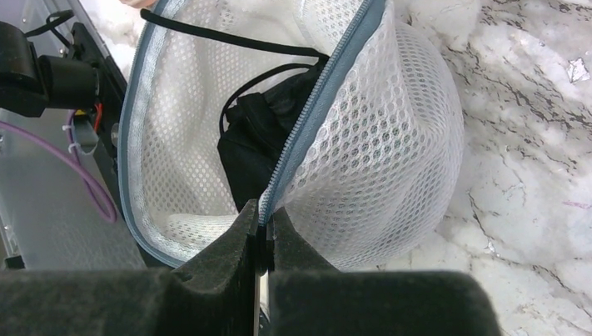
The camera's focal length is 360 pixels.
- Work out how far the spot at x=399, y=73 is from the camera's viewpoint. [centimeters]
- approx. 13cm
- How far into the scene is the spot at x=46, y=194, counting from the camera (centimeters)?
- approx. 60cm
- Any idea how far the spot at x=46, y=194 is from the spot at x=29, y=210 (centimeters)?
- approx. 9cm
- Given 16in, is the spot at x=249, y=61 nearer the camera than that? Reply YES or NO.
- YES
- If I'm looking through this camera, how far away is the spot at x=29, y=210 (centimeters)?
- approx. 65cm
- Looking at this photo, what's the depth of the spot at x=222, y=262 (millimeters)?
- approx. 82mm
